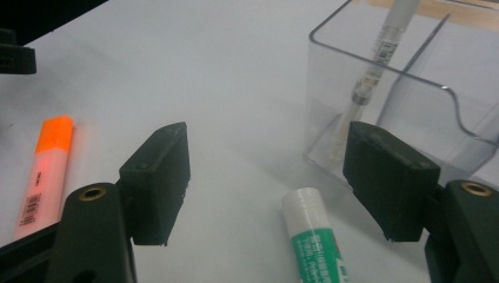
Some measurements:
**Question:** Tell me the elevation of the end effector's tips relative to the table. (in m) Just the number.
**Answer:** 0.076

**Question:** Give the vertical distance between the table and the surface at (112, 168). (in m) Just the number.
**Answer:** 0.000

